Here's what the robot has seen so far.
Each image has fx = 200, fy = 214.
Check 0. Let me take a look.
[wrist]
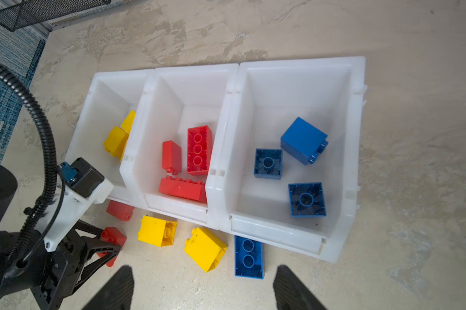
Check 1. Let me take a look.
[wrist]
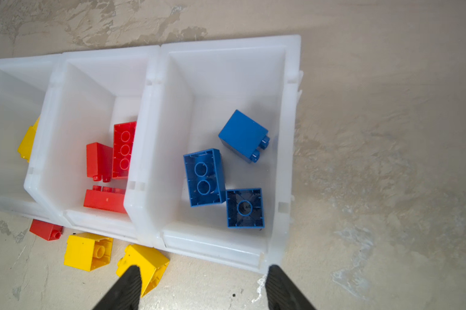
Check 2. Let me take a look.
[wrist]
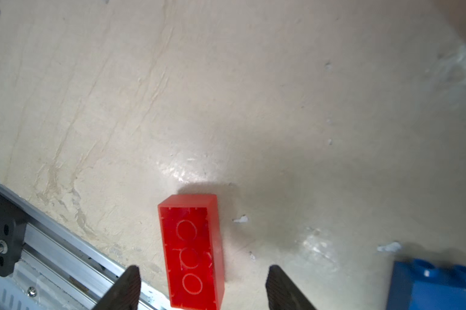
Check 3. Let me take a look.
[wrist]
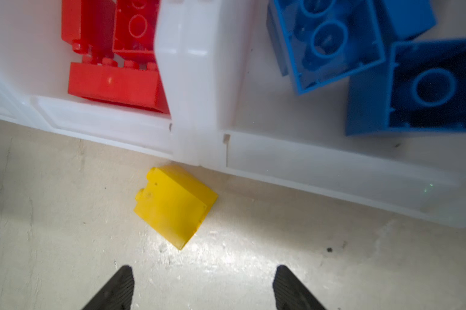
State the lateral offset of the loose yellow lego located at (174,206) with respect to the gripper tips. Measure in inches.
0.7 inches left.

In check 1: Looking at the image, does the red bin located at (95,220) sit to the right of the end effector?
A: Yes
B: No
B

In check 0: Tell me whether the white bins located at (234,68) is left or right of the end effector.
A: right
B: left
A

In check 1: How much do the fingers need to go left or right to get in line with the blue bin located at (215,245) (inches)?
0.4 inches right.

